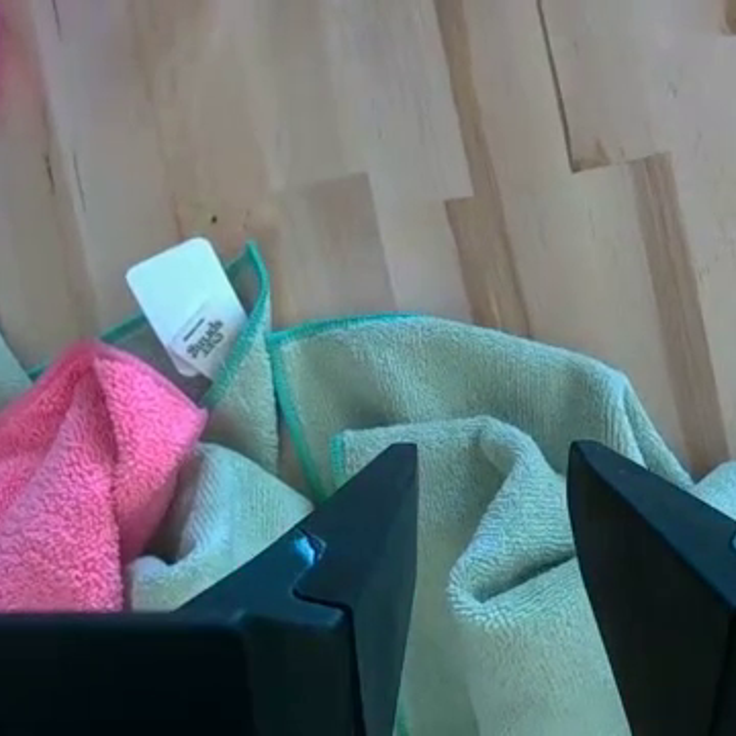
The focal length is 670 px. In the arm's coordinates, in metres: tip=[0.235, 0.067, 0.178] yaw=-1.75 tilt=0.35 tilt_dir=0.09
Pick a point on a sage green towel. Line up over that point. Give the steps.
Sage green towel: pixel (491, 440)
Going straight down, the gripper lands at: (513, 401)
Error right in the picture ≈ -0.009 m
Error up in the picture ≈ -0.015 m
Picture right, in the arm's axes = (cos(yaw), sin(yaw)) = (cos(-1.75), sin(-1.75)) = (-0.178, -0.984)
Picture up, in the arm's axes = (-sin(yaw), cos(yaw)) = (0.984, -0.178)
Move = error right · picture right + error up · picture up = -0.009 · (-0.178, -0.984) + (-0.015) · (0.984, -0.178) = (-0.013, 0.012) m
New position = tip + move = (0.235, 0.067) + (-0.013, 0.012) = (0.222, 0.079) m
Length of the move = √((-0.013)² + 0.012²) = 0.018 m
Lined up to begin with (within 0.02 m)? 0.018 < 0.02, so yes
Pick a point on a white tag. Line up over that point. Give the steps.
White tag: pixel (189, 303)
Going straight down, the gripper lands at: (513, 401)
Error right in the picture ≈ -0.132 m
Error up in the picture ≈ 0.041 m
Picture right, in the arm's axes = (cos(yaw), sin(yaw)) = (cos(-1.75), sin(-1.75)) = (-0.178, -0.984)
Picture up, in the arm's axes = (-sin(yaw), cos(yaw)) = (0.984, -0.178)
Move = error right · picture right + error up · picture up = -0.132 · (-0.178, -0.984) + 0.041 · (0.984, -0.178) = (0.064, 0.123) m
New position = tip + move = (0.235, 0.067) + (0.064, 0.123) = (0.299, 0.190) m
Length of the move = √(0.064² + 0.123²) = 0.139 m
Lined up to begin with (within 0.02 m)? 0.139 ≥ 0.02, so no
